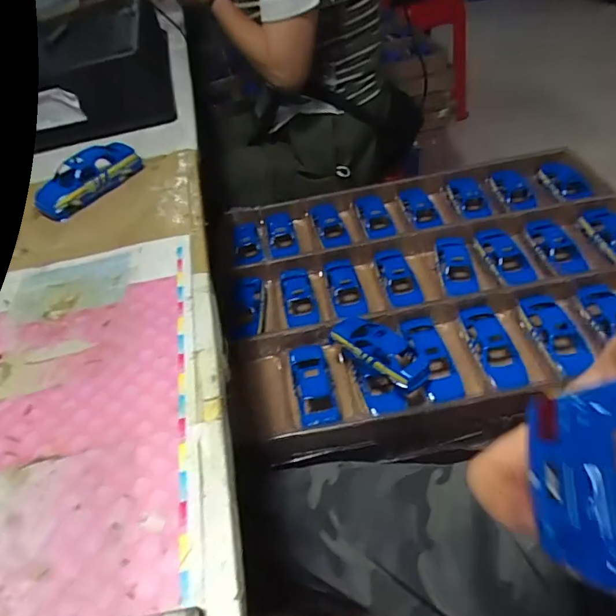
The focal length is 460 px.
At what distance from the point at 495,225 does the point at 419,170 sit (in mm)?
779

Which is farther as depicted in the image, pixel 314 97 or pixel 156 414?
pixel 314 97

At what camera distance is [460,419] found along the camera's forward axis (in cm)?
54.7

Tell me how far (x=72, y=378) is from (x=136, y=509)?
0.416 ft

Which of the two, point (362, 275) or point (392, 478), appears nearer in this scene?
point (392, 478)

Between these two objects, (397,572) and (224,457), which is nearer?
(224,457)

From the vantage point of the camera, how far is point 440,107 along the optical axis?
1.317 m

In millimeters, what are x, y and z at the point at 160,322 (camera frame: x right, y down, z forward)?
(-125, 13, 391)

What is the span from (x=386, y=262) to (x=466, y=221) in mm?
138

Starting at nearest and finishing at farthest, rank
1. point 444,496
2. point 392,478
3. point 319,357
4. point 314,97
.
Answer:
point 444,496 < point 392,478 < point 319,357 < point 314,97

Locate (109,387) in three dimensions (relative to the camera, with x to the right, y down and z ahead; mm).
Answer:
(-151, 61, 350)

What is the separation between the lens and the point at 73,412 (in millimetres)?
338

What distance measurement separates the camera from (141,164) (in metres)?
0.576

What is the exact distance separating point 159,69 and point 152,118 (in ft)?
0.508

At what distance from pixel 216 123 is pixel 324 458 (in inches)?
32.47

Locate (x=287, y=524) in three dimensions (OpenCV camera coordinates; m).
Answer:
(-0.021, 0.226, 0.479)

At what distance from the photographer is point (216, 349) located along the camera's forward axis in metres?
0.370

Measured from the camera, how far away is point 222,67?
4.253 feet

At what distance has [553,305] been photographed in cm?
59.9

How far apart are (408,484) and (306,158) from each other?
2.267 ft

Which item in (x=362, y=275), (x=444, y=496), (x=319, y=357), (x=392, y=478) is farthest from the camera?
(x=362, y=275)

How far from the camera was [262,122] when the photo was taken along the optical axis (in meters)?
0.961

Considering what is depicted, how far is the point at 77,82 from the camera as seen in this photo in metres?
0.592
